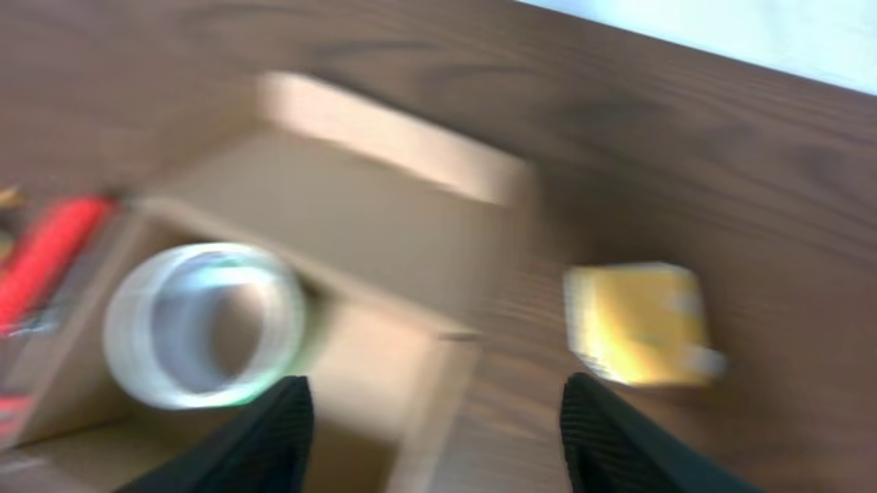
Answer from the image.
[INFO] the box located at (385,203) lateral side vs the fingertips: left
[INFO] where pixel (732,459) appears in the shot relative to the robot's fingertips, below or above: below
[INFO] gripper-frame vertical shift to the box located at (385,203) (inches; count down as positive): 1
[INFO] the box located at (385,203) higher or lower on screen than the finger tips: higher
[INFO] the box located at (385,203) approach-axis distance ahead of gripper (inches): 8
